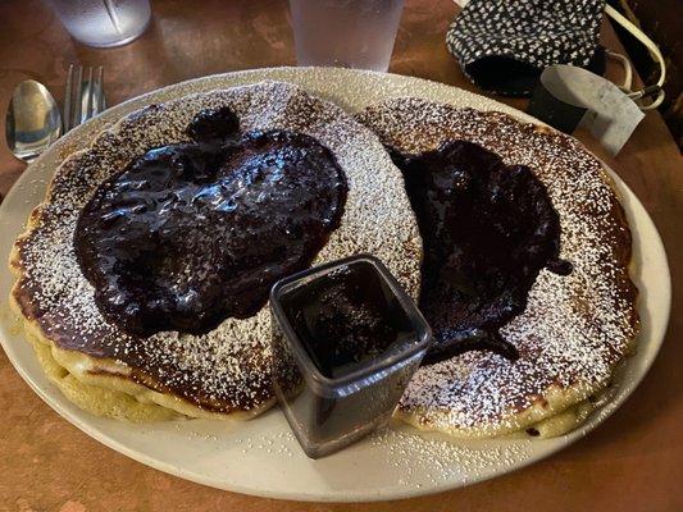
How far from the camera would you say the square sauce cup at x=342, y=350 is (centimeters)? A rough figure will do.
Estimated at 40cm.
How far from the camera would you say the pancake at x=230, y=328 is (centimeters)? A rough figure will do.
Estimated at 45cm.
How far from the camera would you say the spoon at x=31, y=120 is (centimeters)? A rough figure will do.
Estimated at 57cm.
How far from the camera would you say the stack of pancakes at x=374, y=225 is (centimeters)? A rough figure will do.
Estimated at 48cm.
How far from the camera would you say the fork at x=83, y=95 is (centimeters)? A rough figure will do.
Estimated at 58cm.
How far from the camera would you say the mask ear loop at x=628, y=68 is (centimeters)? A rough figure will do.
Estimated at 62cm.
